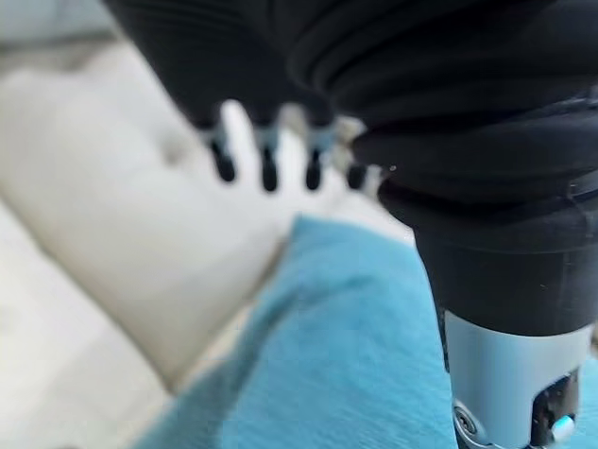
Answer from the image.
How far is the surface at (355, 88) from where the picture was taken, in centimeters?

6.9 cm

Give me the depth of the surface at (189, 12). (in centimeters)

7.8 cm

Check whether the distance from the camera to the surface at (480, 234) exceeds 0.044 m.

Yes

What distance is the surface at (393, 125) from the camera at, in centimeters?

7.1 cm

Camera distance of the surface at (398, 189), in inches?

3.2 in

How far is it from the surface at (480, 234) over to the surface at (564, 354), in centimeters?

5.6 cm

